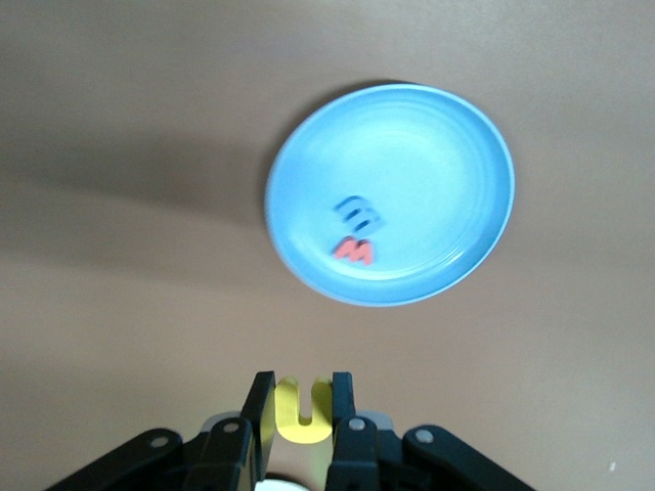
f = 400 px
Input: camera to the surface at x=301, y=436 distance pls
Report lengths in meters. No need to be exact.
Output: 0.15 m
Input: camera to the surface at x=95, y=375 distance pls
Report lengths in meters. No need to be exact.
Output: 0.45 m
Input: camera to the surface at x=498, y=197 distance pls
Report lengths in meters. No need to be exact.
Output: 0.32 m
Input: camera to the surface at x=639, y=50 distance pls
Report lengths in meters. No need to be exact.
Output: 0.28 m
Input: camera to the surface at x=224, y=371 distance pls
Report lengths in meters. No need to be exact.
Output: 0.45 m
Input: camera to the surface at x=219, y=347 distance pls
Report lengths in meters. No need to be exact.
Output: 0.43 m
